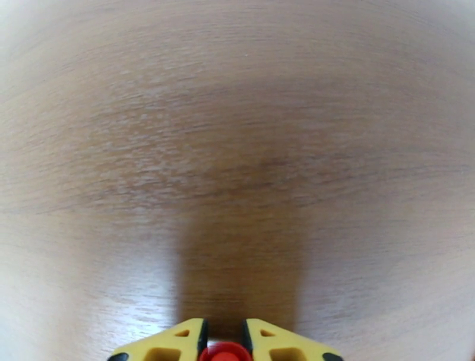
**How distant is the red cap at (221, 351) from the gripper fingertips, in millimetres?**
16 millimetres in a straight line.

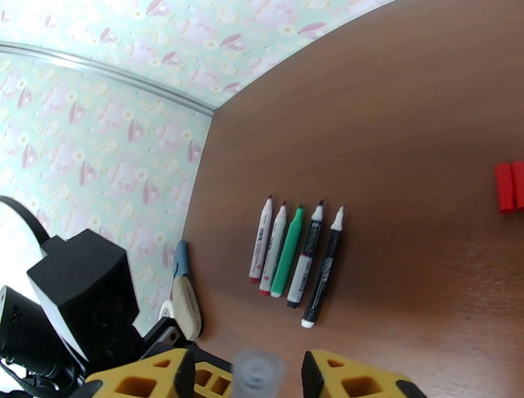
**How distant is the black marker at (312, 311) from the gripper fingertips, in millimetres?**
213 millimetres in a straight line.

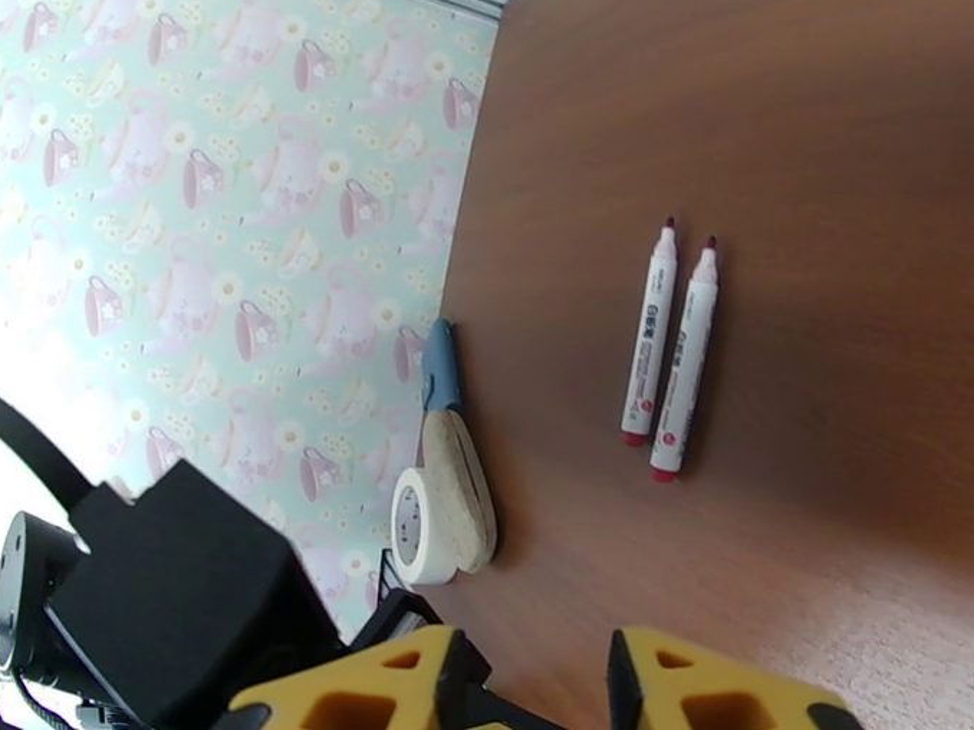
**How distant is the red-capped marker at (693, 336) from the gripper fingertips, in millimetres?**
230 millimetres in a straight line.

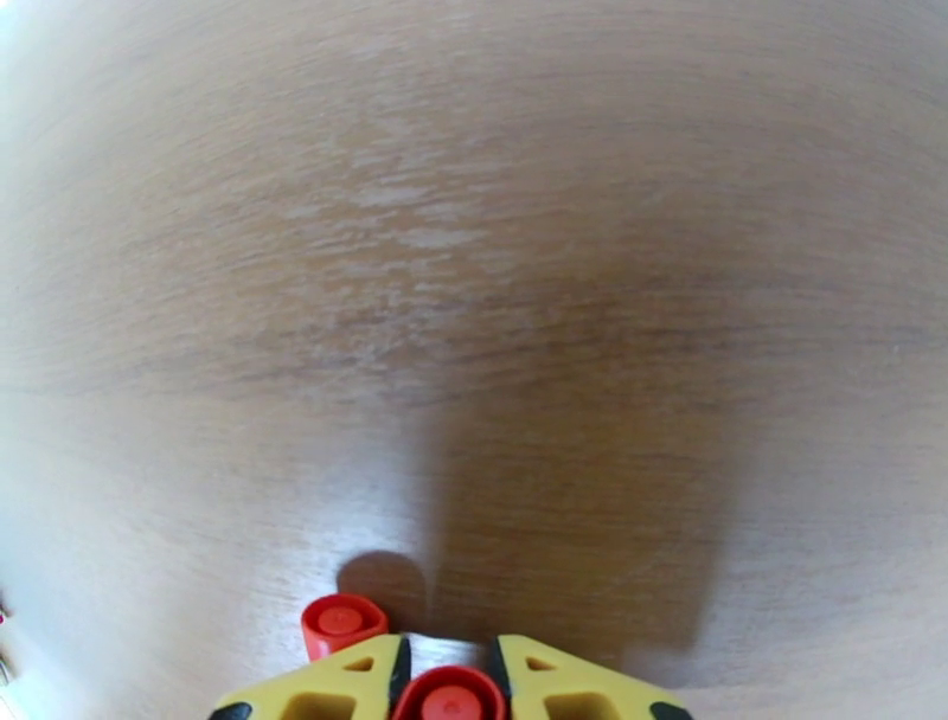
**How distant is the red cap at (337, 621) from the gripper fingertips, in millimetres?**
27 millimetres in a straight line.

